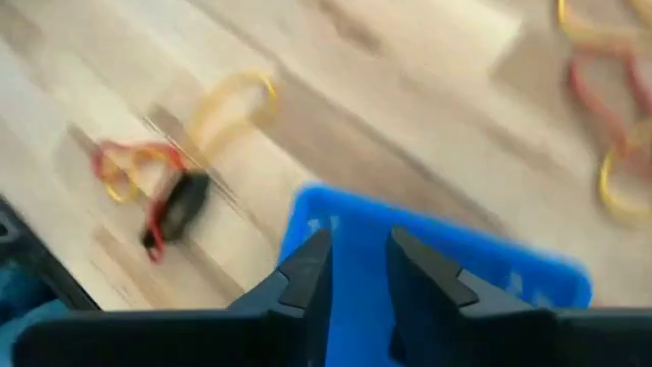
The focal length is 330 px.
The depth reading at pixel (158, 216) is 0.207 m.
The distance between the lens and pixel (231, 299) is 0.215 m.
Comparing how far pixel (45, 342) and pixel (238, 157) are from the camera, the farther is pixel (238, 157).
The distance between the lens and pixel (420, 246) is 0.087 m.
